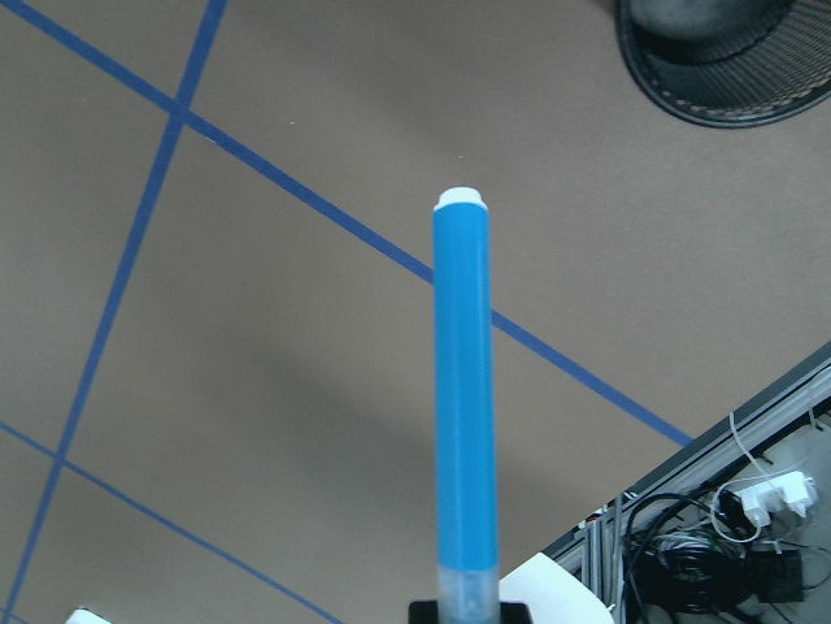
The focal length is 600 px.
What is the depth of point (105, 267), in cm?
43.7
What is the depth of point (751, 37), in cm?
27.4
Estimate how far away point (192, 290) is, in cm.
43.0
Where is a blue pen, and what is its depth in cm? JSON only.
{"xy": [465, 442], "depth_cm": 13.4}
